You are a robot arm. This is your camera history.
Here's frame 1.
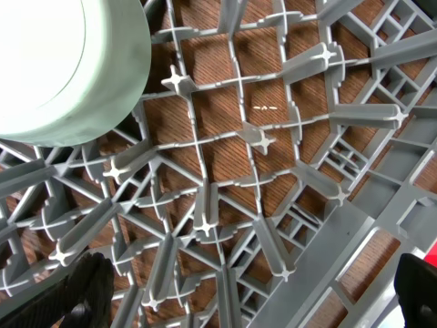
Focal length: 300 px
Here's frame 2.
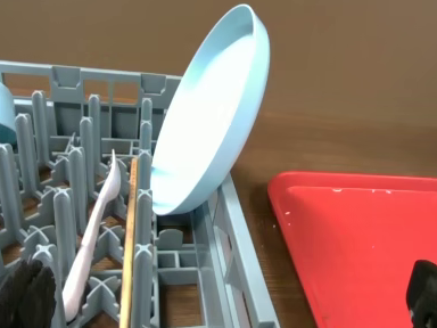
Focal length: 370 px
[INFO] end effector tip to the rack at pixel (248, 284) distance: 9.8cm.
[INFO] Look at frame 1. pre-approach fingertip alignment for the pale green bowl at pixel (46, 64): Left 8.9cm, up 5.6cm.
